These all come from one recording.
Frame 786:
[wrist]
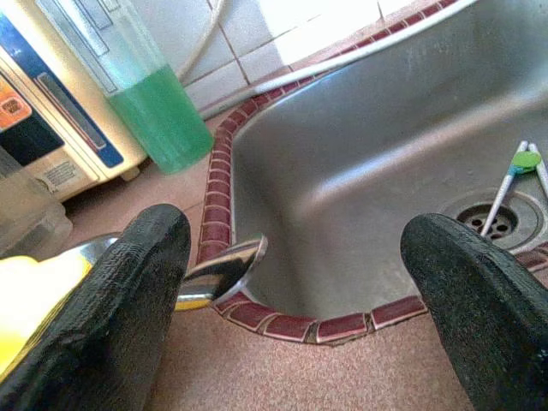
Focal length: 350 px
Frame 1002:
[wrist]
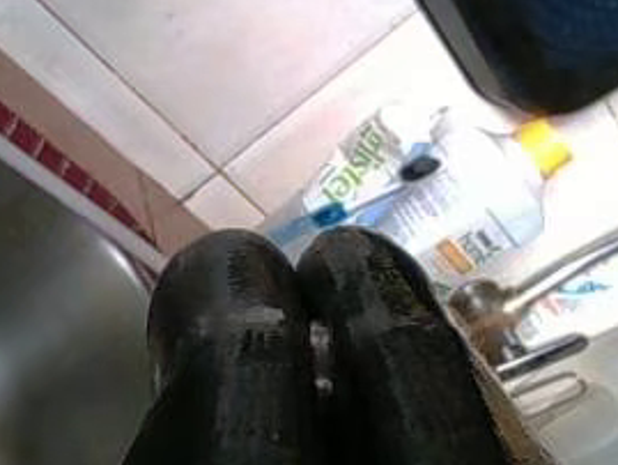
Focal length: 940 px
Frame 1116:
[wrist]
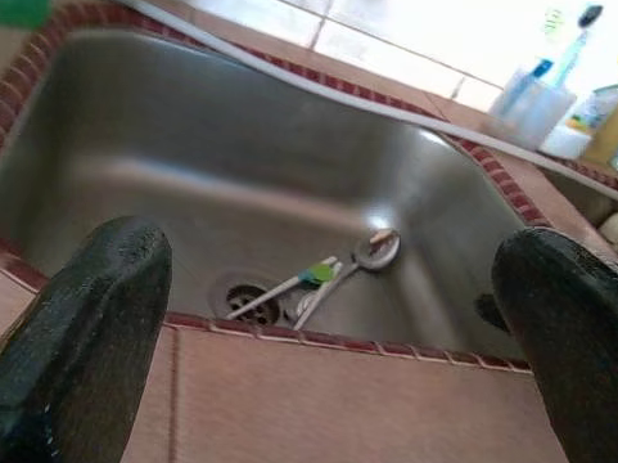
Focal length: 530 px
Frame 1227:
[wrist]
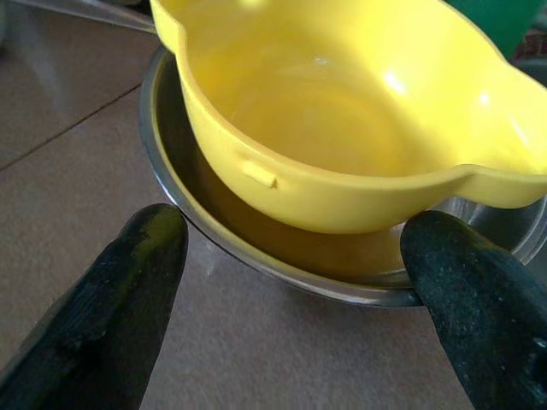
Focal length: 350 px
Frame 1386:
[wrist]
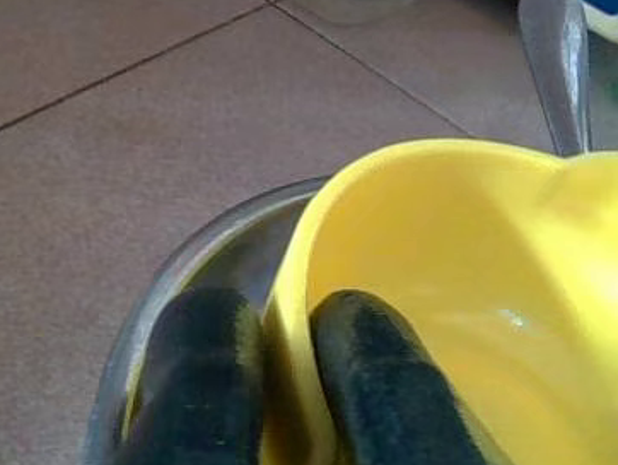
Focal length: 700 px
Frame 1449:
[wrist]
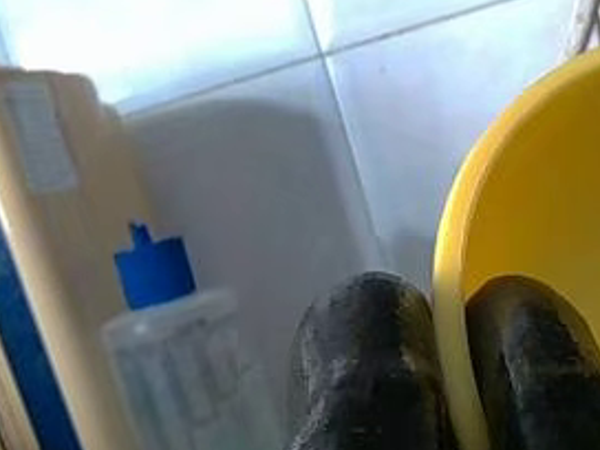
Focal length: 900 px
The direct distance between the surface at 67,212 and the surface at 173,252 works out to 2.2 inches.
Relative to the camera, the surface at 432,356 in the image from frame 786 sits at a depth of 3.9 inches.
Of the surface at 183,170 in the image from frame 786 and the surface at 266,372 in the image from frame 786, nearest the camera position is the surface at 266,372 in the image from frame 786.
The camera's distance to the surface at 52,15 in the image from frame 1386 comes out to 8.9 inches.
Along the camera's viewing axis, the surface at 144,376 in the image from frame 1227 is 2.7 inches out.
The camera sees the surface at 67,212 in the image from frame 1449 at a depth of 16.0 inches.
